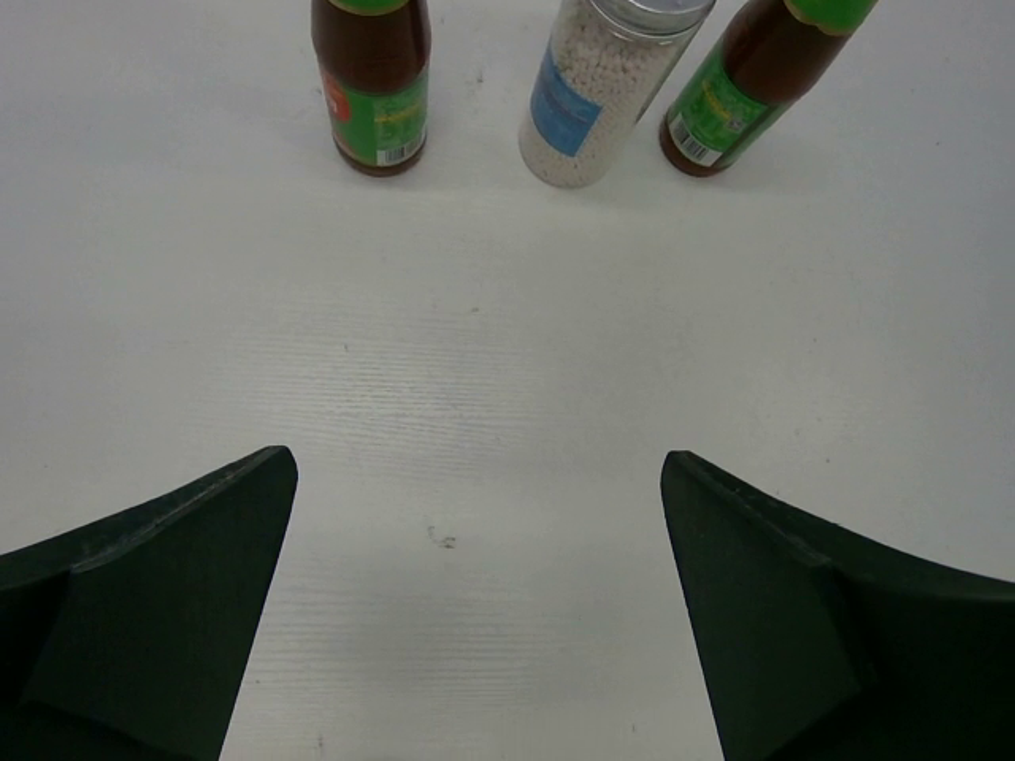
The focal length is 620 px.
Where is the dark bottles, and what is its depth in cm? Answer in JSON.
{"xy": [376, 87], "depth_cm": 26.8}
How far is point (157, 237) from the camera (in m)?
0.330
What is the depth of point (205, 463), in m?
0.318
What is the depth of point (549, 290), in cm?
35.8
